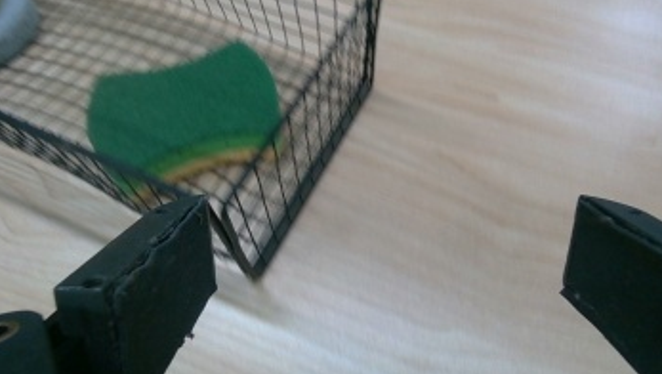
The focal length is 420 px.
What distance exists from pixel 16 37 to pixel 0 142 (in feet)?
0.267

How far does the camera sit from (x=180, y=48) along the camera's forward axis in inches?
11.57

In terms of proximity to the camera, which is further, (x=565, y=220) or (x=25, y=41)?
(x=25, y=41)

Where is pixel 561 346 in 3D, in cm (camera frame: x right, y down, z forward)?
(10.6, 7.3, 18.3)

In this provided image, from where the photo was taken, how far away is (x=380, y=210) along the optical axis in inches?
8.72

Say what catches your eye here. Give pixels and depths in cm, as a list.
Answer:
- sponge (184, 109): 23.1 cm

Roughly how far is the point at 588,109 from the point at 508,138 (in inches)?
2.42

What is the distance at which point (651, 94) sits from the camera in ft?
0.848

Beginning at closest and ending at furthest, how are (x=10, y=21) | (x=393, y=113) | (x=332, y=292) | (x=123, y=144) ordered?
(x=332, y=292), (x=123, y=144), (x=393, y=113), (x=10, y=21)

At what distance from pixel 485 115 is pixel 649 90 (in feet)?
0.380

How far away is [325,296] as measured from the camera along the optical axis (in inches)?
7.85

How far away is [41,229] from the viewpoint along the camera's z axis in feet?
0.731

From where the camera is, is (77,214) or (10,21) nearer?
(77,214)

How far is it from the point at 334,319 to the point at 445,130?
0.423ft

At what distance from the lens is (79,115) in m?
0.267

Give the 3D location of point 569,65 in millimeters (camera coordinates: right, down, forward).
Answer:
(164, -83, 274)

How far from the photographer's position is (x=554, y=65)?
0.901 feet

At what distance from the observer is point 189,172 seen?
229 millimetres
